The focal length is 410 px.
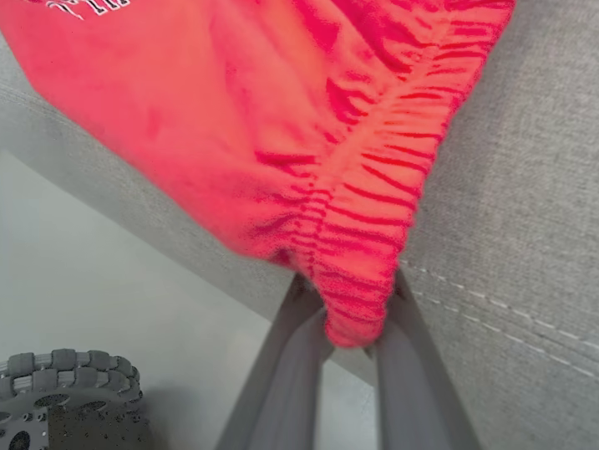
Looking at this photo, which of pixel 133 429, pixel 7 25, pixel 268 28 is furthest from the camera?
pixel 133 429

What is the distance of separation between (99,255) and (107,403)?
0.260 metres

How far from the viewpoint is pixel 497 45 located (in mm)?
121

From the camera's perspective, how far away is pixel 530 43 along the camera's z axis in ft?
0.379

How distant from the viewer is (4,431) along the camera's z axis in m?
0.364

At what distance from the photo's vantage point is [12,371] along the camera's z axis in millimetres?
374

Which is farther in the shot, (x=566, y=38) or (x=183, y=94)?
(x=183, y=94)

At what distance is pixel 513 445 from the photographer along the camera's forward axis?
5.05 inches

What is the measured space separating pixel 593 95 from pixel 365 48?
0.220 ft

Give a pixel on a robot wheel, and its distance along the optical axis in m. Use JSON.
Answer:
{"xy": [24, 399], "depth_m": 0.379}

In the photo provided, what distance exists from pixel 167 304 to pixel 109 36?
1.401 ft

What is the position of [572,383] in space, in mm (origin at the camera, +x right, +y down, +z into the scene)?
(73, 42, 105)

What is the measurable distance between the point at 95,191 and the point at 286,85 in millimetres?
216

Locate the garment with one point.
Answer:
(351, 314)

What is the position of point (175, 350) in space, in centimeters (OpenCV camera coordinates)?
(-15.1, 15.2, 52.4)

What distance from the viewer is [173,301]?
553mm

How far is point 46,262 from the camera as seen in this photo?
2.230ft

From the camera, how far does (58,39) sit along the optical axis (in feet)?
0.597

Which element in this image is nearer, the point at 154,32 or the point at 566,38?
the point at 566,38
